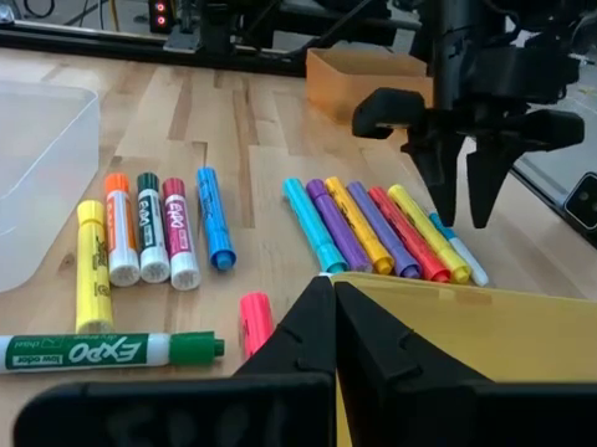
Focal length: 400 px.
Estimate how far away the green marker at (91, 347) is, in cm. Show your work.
True size: about 1.7 cm
Endpoints: (91, 334), (93, 367)
Size in pixels = sqrt((93 - 91)^2 + (367 - 334)^2) = 33 px
Distance = focal length * true size / size in pixels = 400 * 1.7 / 33 = 20.6 cm
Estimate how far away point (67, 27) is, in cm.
70.7
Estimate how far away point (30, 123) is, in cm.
37.1
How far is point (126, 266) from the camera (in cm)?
25.6
